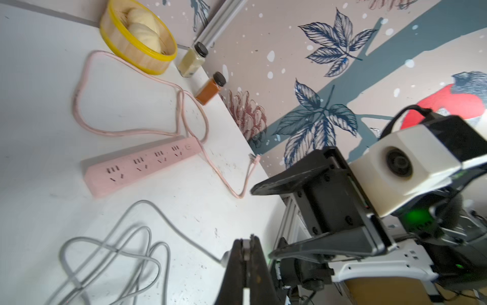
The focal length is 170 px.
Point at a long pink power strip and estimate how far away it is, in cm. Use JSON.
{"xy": [142, 166], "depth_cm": 30.6}
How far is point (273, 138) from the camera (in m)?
0.735
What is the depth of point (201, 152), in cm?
47.6
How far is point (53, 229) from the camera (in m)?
0.216
